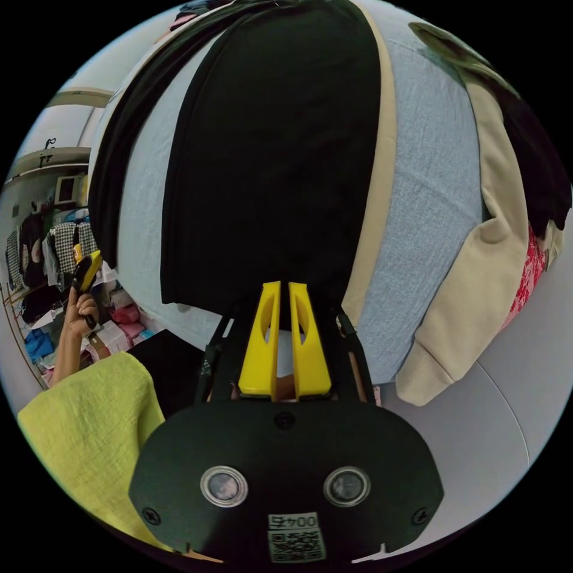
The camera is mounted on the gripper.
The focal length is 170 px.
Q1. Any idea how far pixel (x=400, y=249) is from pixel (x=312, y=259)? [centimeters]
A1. 7.5 cm

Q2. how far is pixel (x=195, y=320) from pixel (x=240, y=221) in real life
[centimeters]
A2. 13.0 cm

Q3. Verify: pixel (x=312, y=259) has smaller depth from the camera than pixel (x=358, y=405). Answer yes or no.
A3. No

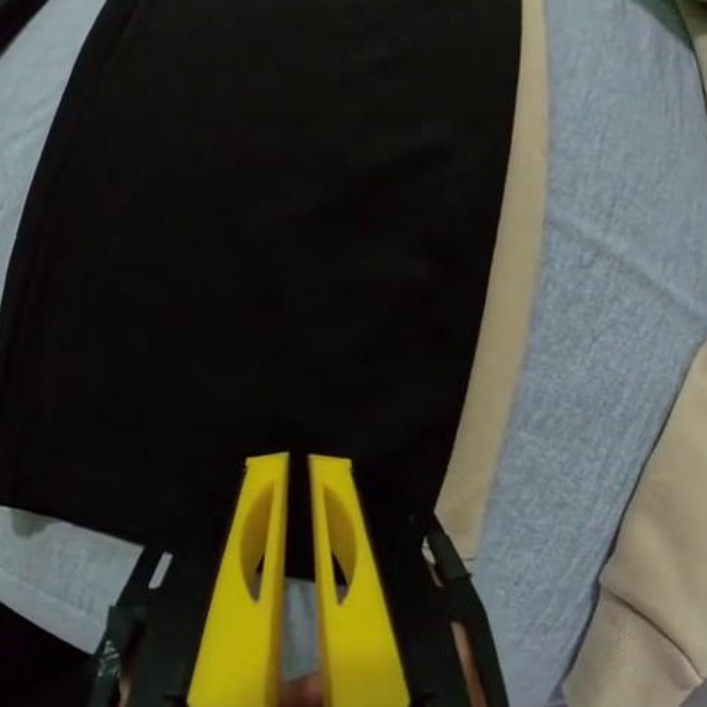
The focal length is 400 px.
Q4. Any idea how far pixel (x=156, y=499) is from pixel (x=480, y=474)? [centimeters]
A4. 12.5 cm

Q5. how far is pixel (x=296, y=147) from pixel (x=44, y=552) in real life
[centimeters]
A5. 20.3 cm

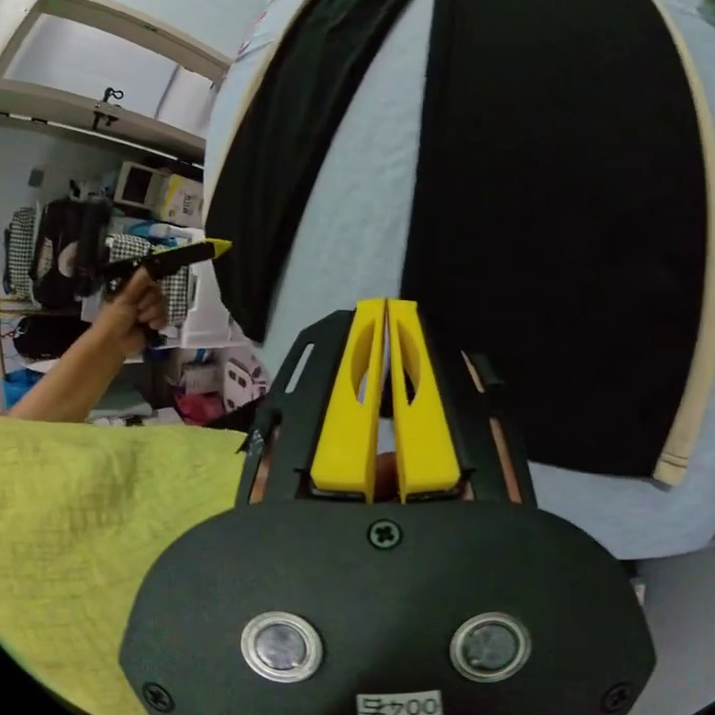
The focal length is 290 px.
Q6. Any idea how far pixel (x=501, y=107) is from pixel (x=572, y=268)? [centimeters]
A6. 12.1 cm

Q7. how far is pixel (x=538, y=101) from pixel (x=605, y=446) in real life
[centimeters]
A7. 22.7 cm

